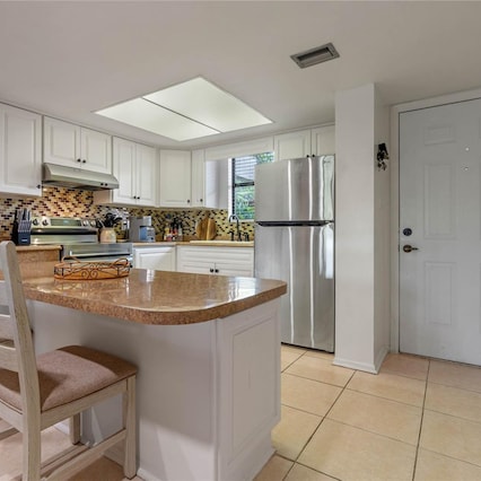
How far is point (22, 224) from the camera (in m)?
3.000
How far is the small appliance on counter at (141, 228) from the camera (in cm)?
404.3
